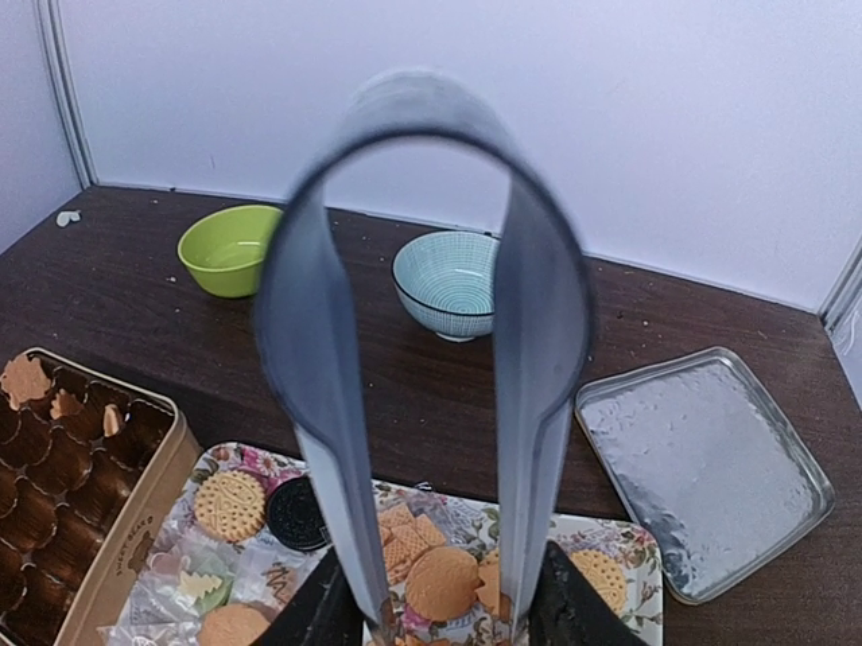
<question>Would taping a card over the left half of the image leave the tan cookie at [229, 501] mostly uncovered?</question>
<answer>No</answer>
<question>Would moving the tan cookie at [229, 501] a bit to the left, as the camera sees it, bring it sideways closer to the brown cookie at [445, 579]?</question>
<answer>No</answer>
